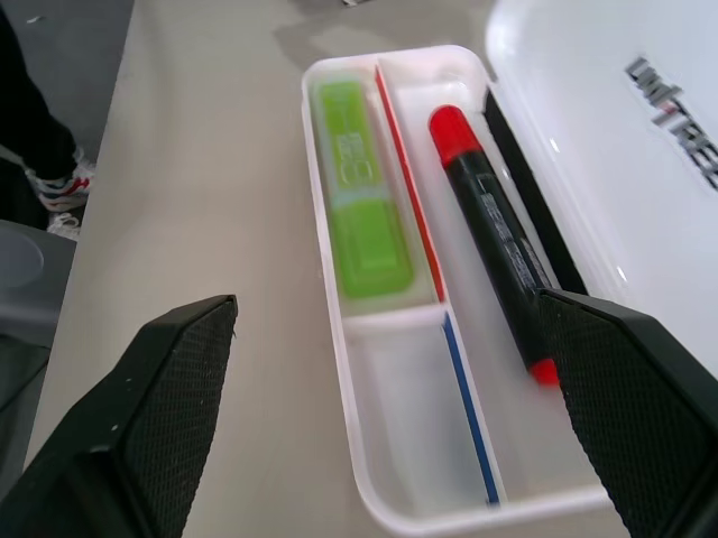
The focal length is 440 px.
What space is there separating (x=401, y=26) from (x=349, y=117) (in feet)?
0.335

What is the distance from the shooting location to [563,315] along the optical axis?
0.091m

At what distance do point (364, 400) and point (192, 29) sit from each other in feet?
0.801

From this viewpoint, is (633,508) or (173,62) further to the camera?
(173,62)

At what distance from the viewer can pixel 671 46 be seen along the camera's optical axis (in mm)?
134

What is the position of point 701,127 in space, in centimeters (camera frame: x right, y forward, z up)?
(10.0, 12.5, 4.0)

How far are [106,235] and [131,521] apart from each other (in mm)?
160

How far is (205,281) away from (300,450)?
7.6 cm

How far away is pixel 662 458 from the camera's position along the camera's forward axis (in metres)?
0.062

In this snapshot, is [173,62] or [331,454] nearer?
[331,454]

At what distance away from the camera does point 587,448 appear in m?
0.081

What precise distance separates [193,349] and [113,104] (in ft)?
0.689

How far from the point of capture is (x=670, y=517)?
0.199ft

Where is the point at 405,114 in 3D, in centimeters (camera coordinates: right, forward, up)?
(2.5, 21.4, 7.4)

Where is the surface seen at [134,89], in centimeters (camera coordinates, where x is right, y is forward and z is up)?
(-12.0, 23.8, 9.8)

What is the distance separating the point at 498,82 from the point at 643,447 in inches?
7.06

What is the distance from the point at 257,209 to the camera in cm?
19.3

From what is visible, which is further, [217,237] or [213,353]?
[217,237]

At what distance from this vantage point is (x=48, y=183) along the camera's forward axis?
0.990 meters

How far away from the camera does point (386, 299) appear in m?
0.161

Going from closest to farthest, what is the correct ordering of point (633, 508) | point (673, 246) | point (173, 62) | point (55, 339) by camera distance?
point (633, 508)
point (673, 246)
point (55, 339)
point (173, 62)

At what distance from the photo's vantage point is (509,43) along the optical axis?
203 millimetres

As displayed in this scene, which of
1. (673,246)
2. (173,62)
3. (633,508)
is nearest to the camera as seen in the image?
(633,508)
